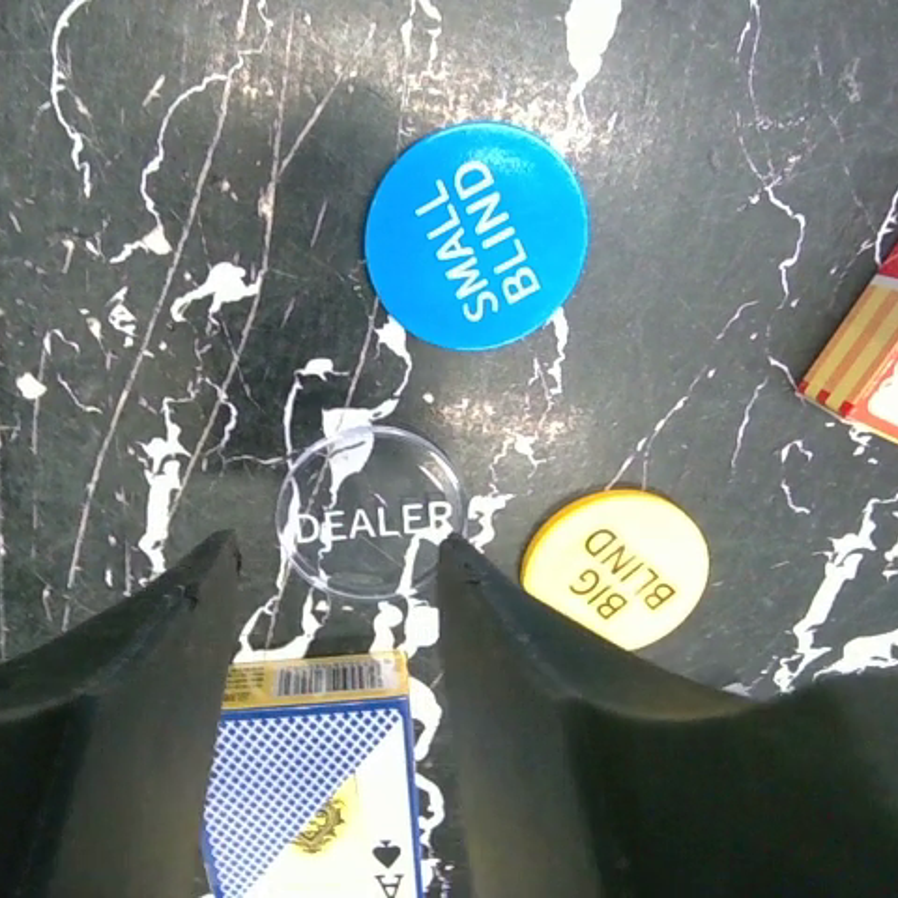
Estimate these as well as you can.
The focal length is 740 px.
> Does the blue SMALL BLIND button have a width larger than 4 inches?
No
